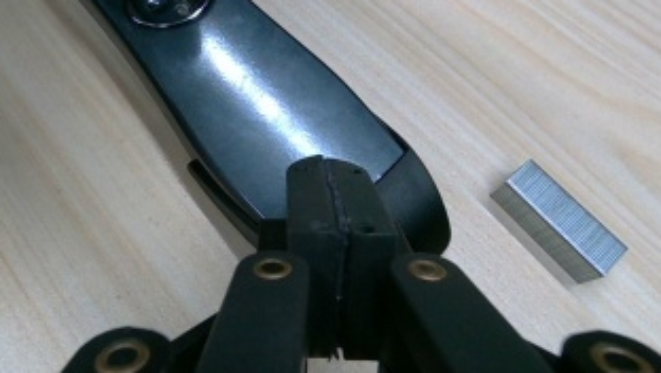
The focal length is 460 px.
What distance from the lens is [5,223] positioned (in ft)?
0.378

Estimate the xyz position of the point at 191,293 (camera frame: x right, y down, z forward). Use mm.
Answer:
(-36, 28, 117)

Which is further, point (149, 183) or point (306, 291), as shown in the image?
point (149, 183)

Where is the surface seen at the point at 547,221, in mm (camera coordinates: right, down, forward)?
(59, 9, 132)

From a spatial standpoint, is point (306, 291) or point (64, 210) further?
point (64, 210)

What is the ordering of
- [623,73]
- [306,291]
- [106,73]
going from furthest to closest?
[623,73] → [106,73] → [306,291]

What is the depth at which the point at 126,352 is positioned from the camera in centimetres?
5.7

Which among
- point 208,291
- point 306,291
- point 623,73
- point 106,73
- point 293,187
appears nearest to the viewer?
point 306,291

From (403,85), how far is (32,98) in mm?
117

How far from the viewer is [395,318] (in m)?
0.071

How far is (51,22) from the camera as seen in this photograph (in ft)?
0.468

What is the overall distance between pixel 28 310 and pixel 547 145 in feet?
0.518

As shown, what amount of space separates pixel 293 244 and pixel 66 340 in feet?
0.235

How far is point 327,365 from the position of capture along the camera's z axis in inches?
4.57

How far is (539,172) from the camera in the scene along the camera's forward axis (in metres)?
0.137

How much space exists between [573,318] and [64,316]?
13.3cm

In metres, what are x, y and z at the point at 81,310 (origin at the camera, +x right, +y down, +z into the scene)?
(-0.063, 0.031, 0.111)

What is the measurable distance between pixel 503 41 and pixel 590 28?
0.037m

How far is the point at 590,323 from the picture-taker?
133mm

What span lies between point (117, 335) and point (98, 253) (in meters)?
0.067

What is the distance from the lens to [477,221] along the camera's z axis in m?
0.139

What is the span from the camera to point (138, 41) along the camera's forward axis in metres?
0.128

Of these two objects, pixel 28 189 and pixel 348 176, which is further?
pixel 28 189
